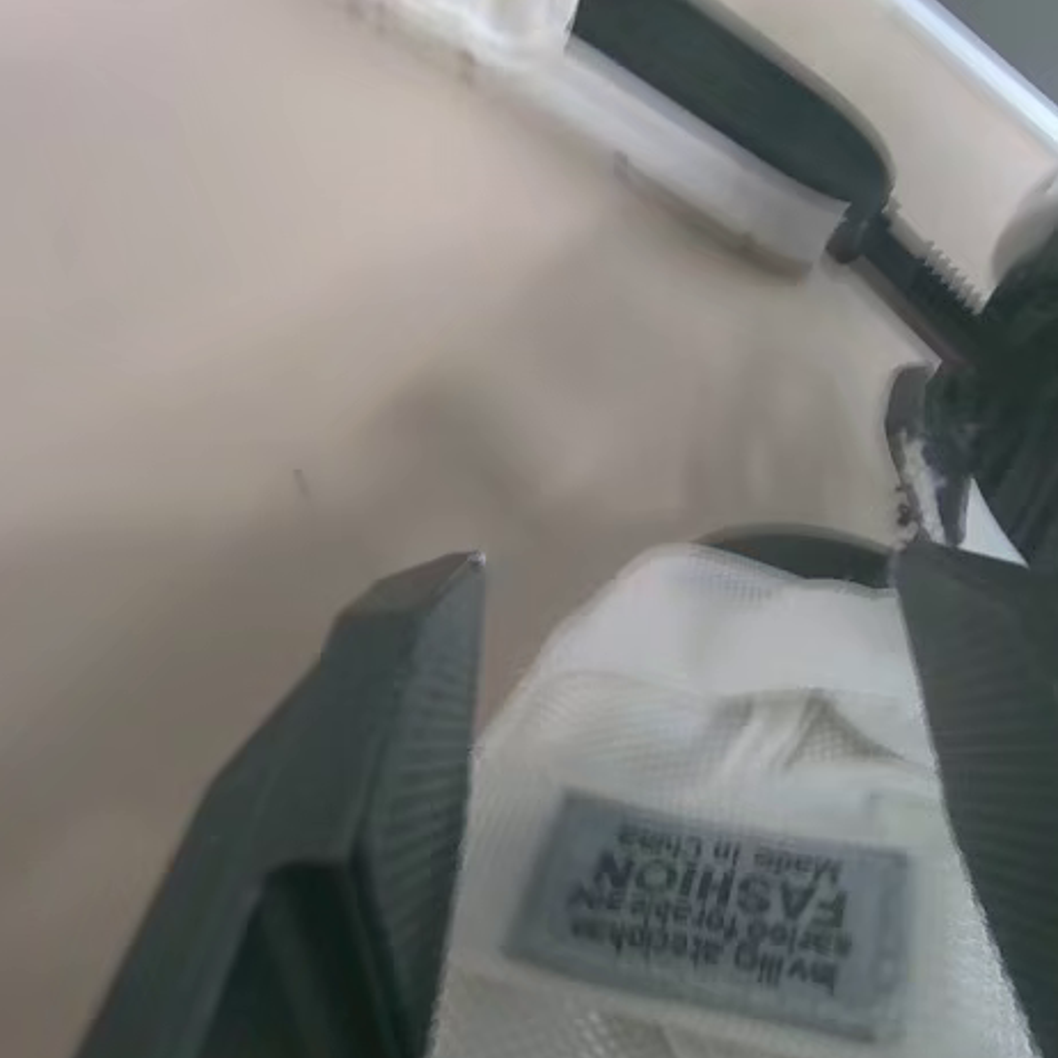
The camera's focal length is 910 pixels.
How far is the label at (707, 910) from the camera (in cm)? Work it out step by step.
Real size ≈ 3.6 cm
Edges: (533, 876), (908, 951)
Apparent size = √((908 − 533)² + (951 − 876)²) = 382 px
Depth = focal length × real size ÷ apparent size = 910 × 3.6 ÷ 382 = 8.6 cm
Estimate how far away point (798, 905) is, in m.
0.085
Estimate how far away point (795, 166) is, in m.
0.257
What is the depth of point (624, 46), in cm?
23.9
